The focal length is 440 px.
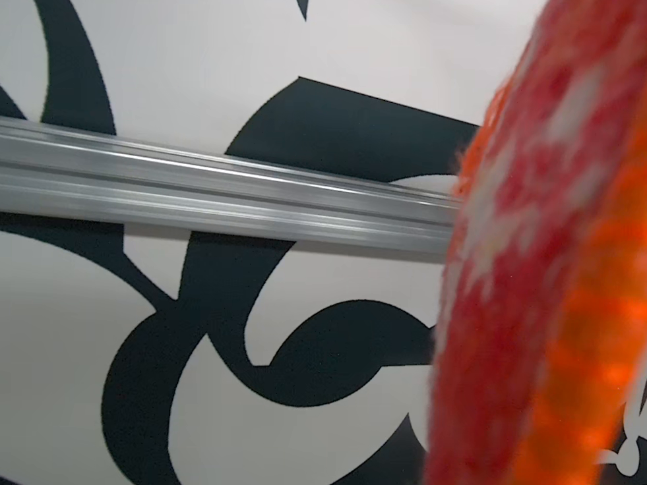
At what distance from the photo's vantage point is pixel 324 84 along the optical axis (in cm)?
25.2

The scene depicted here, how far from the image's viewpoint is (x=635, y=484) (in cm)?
43.1

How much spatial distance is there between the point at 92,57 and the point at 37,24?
0.020 metres

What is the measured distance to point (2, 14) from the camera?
0.228m

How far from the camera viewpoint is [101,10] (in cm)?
23.1

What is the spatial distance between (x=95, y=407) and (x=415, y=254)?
0.203 metres

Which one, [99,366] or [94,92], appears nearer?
[94,92]

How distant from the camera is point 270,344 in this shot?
0.982ft

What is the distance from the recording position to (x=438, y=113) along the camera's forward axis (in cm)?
26.5

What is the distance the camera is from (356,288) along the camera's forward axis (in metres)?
0.298

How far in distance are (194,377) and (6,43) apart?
0.176 meters

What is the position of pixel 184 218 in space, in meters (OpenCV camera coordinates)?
(-0.062, -0.010, 0.239)

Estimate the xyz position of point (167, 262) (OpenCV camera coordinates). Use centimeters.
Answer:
(-7.9, 1.1, 27.3)

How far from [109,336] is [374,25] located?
215 mm

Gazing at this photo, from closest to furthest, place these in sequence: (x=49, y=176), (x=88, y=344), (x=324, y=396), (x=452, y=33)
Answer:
(x=49, y=176) → (x=452, y=33) → (x=88, y=344) → (x=324, y=396)

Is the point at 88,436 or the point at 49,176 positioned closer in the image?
the point at 49,176

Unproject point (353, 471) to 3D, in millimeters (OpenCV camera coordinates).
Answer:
(25, 166, 344)

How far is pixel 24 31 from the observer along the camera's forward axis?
231 mm

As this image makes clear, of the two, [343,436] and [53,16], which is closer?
[53,16]

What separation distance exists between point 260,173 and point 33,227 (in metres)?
0.108

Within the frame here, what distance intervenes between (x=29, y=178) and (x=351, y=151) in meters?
0.143

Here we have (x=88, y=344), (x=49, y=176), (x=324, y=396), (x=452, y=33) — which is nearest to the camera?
(x=49, y=176)

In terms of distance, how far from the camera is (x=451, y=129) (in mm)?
269
